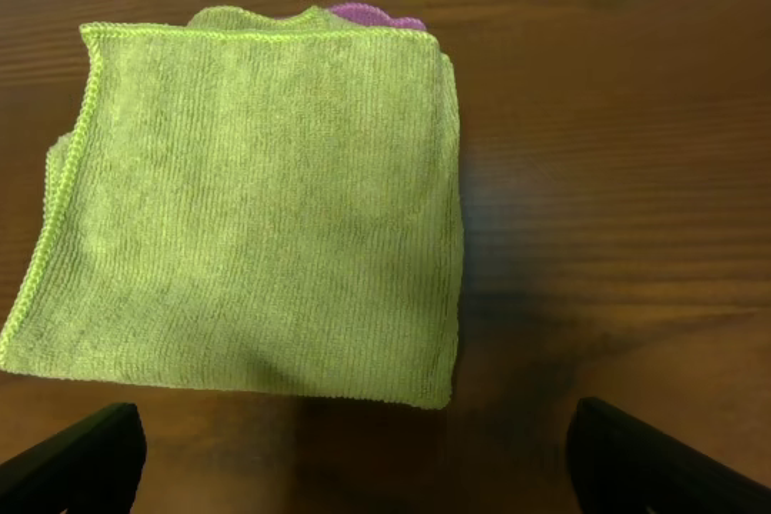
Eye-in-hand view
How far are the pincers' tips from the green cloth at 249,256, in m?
0.078 meters.
